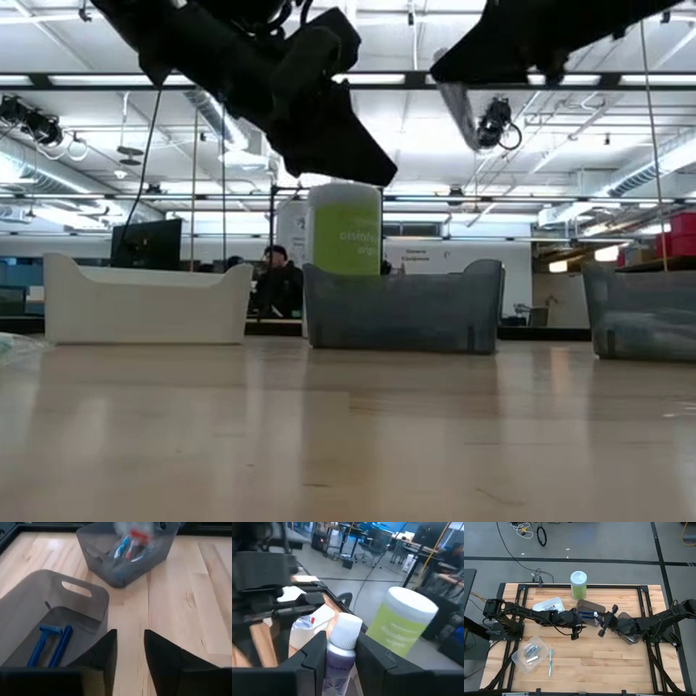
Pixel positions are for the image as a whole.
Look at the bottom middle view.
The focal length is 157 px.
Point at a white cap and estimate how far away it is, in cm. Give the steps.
Location: (347, 630)
Edges: (333, 627), (358, 635)
Span in the image = √((358 − 333)² + (635 − 627)²) = 26 px
Physical span ≈ 1.6 cm
Distance = focal length × physical span ÷ span in the image = 157 × 1.6 ÷ 26 = 9.7 cm
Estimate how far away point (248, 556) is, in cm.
14.1
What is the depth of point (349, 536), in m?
4.768
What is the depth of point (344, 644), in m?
0.091
